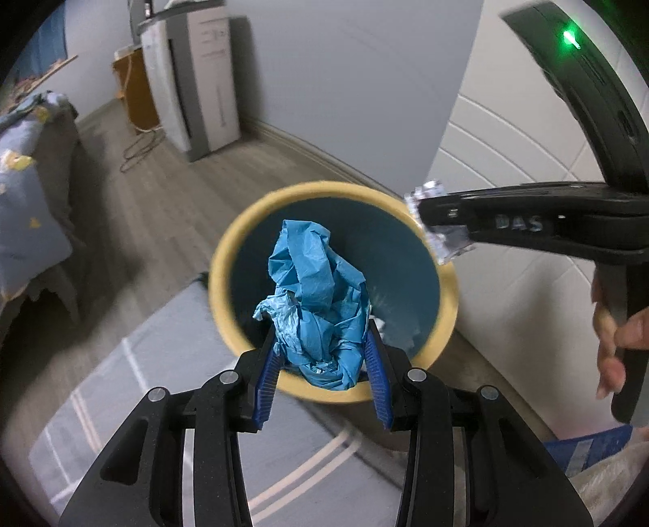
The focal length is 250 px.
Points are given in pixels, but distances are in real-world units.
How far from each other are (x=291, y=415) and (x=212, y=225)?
0.551 metres

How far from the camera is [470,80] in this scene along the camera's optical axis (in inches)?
7.78

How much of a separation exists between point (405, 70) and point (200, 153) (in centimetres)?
74.4

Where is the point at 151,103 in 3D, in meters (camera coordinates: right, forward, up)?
(-0.929, 0.865, 0.876)

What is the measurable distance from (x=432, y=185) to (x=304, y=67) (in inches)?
23.55

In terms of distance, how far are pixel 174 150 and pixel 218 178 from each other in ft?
1.215

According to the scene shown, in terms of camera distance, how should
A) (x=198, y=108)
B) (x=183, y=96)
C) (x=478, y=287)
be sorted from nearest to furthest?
(x=478, y=287) → (x=183, y=96) → (x=198, y=108)

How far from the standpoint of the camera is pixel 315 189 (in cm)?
30.6

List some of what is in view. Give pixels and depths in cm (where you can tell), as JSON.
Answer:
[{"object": "yellow-rimmed teal trash bin", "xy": [227, 259], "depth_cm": 24.5}, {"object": "crumpled blue paper wad", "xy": [316, 300], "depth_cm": 10.3}, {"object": "grey striped rug", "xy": [172, 344], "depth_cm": 21.9}, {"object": "sachet", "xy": [441, 230]}]

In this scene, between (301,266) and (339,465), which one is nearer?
(301,266)

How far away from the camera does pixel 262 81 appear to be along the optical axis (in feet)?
2.115

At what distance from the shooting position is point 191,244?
57.2 centimetres

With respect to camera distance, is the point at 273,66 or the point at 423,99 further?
the point at 273,66

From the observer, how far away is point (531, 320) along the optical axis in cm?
31.2

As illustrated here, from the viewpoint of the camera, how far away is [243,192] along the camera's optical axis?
68.0cm

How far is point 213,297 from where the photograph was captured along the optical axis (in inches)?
8.56

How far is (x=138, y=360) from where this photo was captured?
204 mm

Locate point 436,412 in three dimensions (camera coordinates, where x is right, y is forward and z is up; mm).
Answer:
(31, 57, -41)
